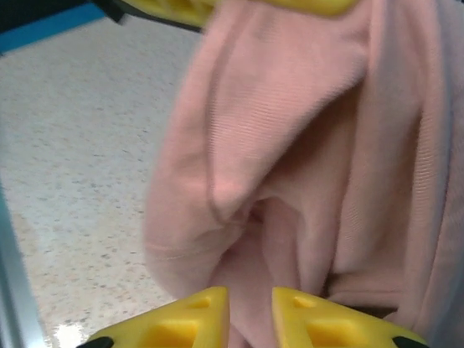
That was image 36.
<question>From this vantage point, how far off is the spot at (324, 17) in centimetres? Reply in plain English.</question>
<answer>About 6.4 centimetres.</answer>
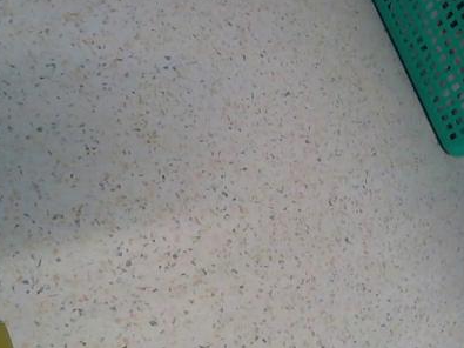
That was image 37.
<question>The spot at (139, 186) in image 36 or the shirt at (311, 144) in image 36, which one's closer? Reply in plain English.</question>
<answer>I'd say the shirt at (311, 144) in image 36.</answer>
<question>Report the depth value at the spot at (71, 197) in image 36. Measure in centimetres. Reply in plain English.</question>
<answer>That's 35.5 centimetres.</answer>
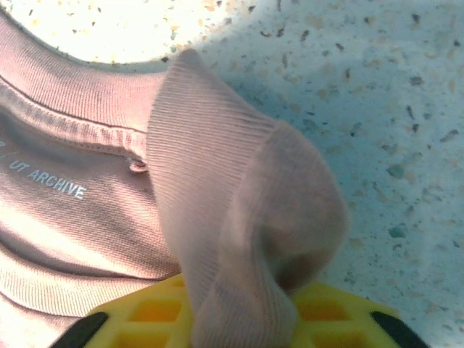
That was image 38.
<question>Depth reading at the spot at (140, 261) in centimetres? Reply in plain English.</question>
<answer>The depth is 9.3 centimetres.</answer>
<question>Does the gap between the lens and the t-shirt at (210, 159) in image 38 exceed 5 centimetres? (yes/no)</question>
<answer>Yes.</answer>
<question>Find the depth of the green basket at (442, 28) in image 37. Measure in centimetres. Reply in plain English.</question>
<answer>Somewhere near 44.9 centimetres.</answer>
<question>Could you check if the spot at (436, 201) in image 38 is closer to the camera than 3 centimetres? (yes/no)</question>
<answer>No.</answer>
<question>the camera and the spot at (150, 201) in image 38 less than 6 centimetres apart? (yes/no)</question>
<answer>No.</answer>
